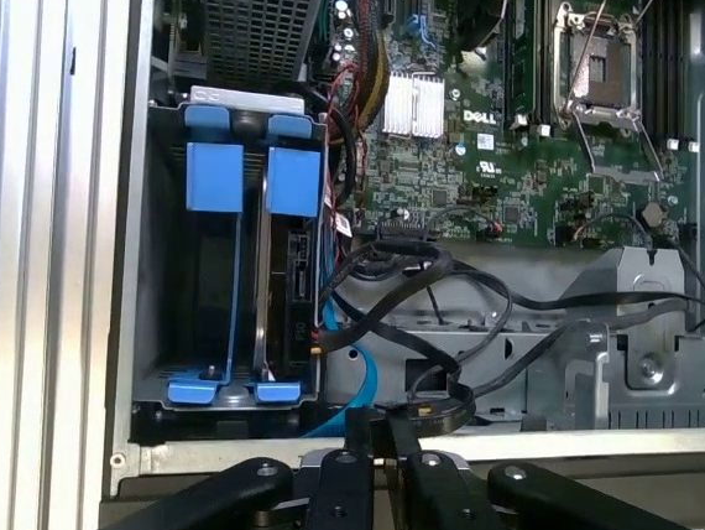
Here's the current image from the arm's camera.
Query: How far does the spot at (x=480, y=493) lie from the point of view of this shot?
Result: I'd say 9.3cm.
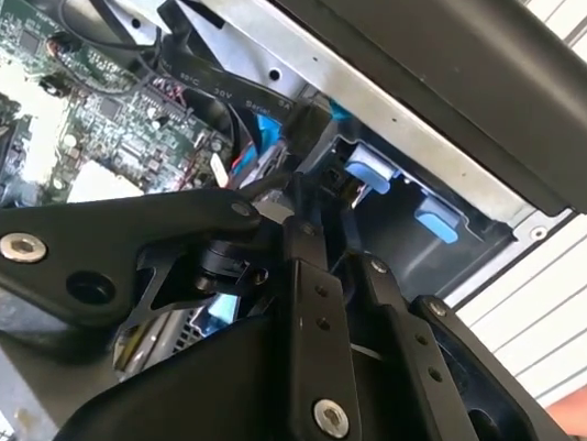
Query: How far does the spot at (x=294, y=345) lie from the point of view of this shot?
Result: I'd say 7.5cm.
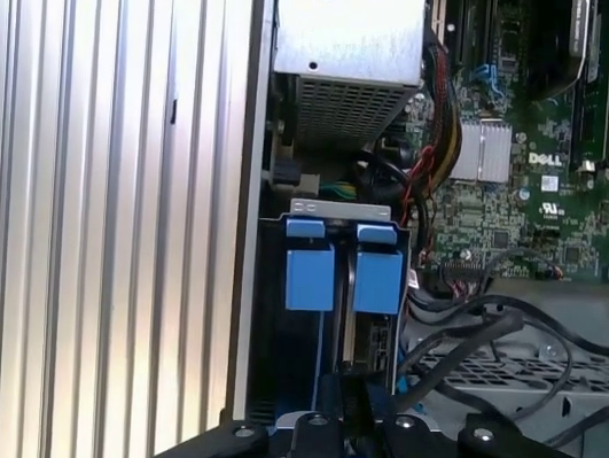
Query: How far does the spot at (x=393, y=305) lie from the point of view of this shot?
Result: I'd say 19.6cm.
